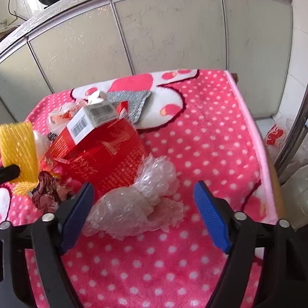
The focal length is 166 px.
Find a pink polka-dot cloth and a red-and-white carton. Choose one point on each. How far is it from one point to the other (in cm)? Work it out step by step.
Pink polka-dot cloth: at (213, 132), depth ≈ 20.8 cm
Red-and-white carton: at (89, 120), depth ≈ 13.4 cm
Offset across the image ≈ 13.8 cm
Depth offset = 20.8 − 13.4 = 7.4 cm
Straight-line distance = √(offset across the image² + depth offset²) = √(13.8² + 7.4²) = 15.7 cm
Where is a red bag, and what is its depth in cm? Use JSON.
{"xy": [108, 160], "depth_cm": 15.6}
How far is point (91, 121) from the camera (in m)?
0.13
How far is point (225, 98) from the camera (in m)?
0.25
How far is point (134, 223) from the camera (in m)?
0.12
